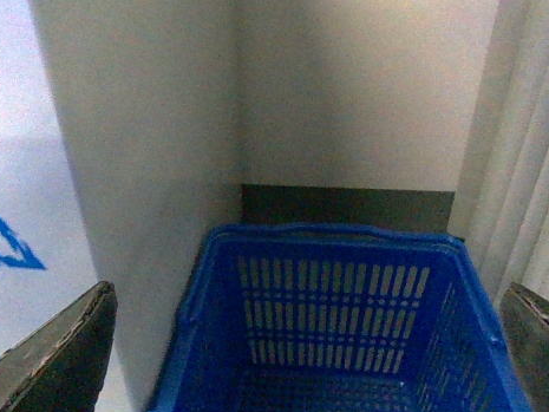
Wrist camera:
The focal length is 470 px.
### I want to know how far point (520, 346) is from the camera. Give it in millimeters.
96 mm

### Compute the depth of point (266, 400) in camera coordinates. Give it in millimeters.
707 mm

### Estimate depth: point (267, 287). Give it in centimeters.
66 cm

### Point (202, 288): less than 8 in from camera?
no

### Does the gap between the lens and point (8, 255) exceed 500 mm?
no

